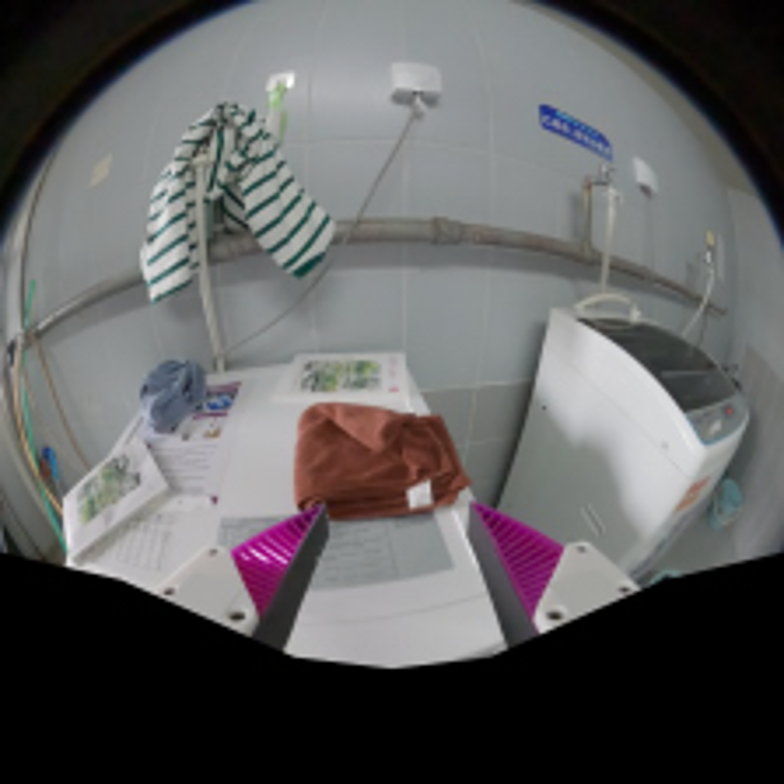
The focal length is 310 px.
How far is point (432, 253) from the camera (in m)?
0.609
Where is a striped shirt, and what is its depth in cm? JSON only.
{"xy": [250, 183], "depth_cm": 32.7}
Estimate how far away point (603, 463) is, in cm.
46.5
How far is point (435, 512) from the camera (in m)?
0.316
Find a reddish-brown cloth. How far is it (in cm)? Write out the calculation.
Pixel: (358, 460)
Edges: (295, 462), (460, 462)
Span in the image = 460 − 295 = 165 px
True span ≈ 19.3 cm
Depth = focal length × true span ÷ span in the image = 310 × 19.3 ÷ 165 = 36.3 cm
